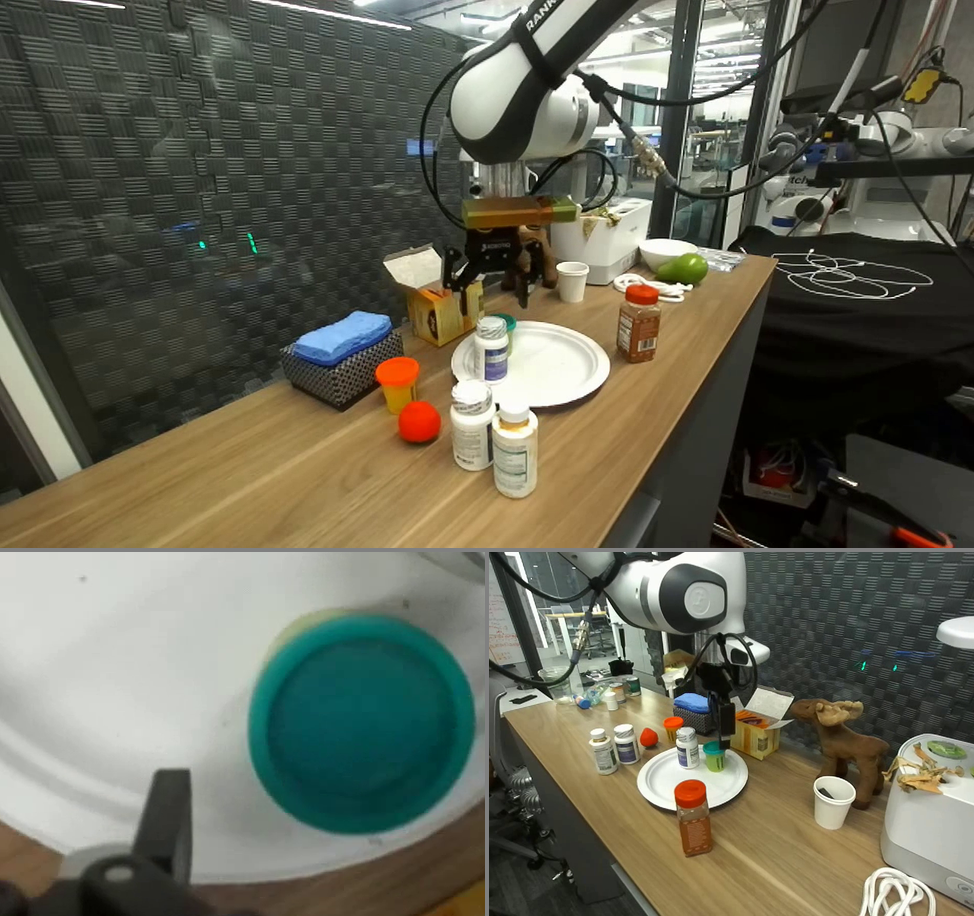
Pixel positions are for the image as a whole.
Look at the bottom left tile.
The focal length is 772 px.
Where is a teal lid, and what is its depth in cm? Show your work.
Position in the image: (361, 722)
Opposite edges: (247, 725), (474, 725)
Apparent span = 474 − 247 = 227 px
True span ≈ 5.0 cm
Distance = focal length × true span / apparent span = 772 × 5.0 / 227 = 17.0 cm
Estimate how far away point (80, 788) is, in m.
0.21
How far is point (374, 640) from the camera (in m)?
0.17
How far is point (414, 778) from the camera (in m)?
0.17
